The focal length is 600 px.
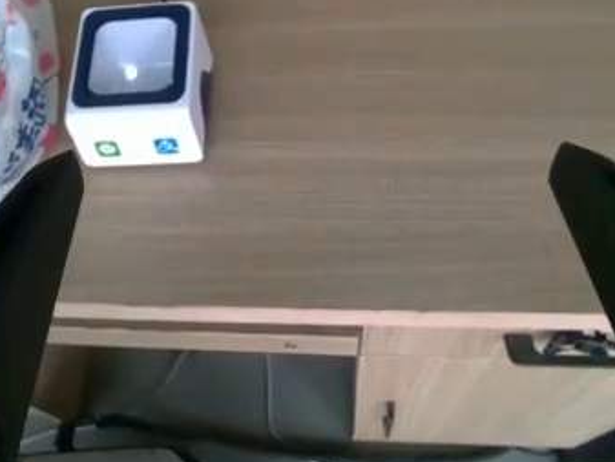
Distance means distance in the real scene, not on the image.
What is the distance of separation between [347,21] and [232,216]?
0.710 ft

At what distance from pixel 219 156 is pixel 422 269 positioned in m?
0.174

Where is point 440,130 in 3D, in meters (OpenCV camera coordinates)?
(0.101, -0.077, 0.463)

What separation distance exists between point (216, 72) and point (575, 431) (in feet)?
2.216

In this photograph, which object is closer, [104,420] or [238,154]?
[238,154]

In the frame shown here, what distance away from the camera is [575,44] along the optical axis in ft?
1.639

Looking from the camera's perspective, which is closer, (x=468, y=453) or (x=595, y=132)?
(x=595, y=132)

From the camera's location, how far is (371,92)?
1.586 ft

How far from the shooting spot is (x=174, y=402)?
106.8 cm

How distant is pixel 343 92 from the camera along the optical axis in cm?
48.5

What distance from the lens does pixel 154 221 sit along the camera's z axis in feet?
1.420

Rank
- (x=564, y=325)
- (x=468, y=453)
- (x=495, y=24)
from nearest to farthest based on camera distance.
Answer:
1. (x=564, y=325)
2. (x=495, y=24)
3. (x=468, y=453)

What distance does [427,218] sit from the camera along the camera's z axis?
0.428m

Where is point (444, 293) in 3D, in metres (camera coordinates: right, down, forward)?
(0.089, 0.040, 0.402)

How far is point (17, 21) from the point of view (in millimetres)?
402

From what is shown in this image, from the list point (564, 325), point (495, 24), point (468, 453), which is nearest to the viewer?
point (564, 325)

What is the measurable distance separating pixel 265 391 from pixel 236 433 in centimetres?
8.6

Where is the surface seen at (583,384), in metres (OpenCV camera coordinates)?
(0.268, 0.149, 0.612)

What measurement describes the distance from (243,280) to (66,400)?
77.3 cm

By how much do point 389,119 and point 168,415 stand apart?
0.780 m

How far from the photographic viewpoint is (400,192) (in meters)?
0.438

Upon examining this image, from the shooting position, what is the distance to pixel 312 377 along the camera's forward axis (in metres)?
1.079

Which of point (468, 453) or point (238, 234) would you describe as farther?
point (468, 453)
